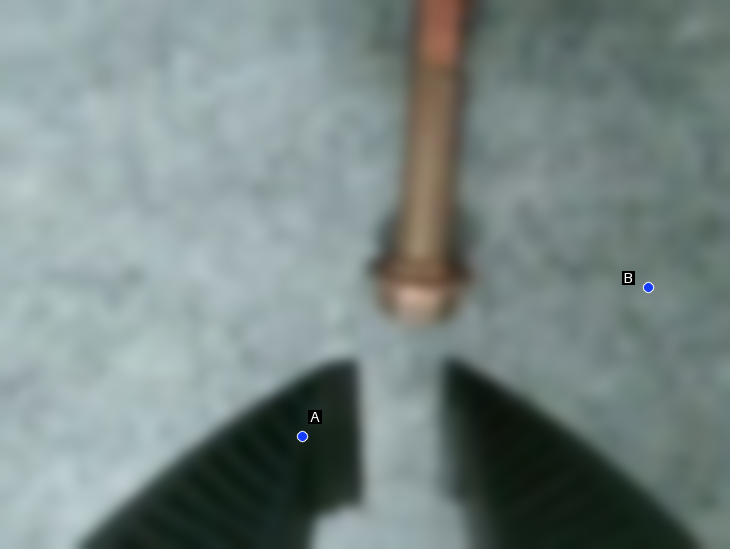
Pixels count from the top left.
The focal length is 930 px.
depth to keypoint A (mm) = 117
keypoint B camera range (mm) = 188
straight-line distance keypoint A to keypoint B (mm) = 98
